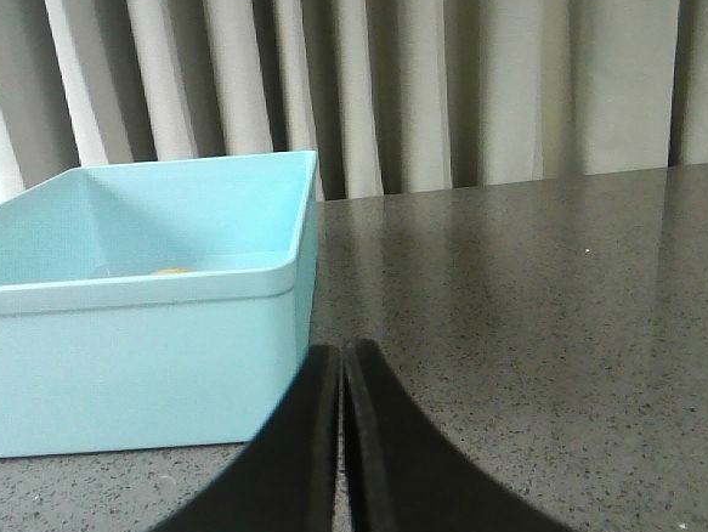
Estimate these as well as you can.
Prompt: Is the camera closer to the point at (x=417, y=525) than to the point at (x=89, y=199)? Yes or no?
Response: Yes.

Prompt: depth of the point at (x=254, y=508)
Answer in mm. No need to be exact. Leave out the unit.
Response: 66

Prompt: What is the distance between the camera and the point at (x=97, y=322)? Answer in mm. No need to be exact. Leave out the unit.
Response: 289

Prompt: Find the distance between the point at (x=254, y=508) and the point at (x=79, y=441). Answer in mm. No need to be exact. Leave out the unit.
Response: 293

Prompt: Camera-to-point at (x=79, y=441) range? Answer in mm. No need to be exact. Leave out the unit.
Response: 320

